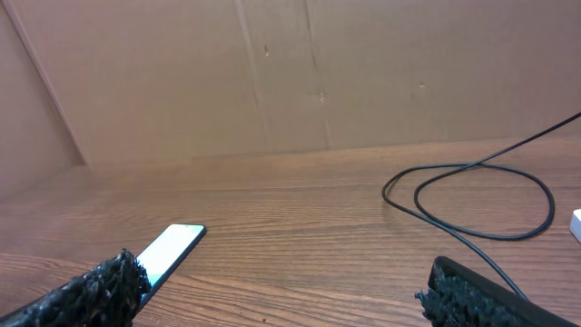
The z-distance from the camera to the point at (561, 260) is 11 inches.
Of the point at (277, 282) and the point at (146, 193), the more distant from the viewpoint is the point at (146, 193).
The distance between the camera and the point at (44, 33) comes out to 31 inches.
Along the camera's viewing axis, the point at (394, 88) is 22 inches out.
